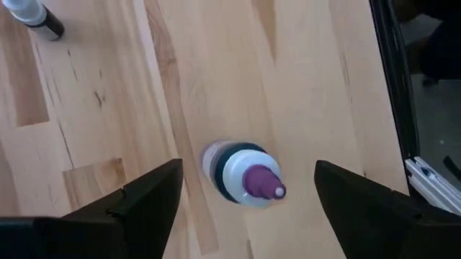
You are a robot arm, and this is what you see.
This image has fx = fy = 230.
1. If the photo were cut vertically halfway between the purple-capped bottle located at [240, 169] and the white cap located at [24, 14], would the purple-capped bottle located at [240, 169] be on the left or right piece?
right
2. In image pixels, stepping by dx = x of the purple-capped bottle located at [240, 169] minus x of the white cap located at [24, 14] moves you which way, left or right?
right
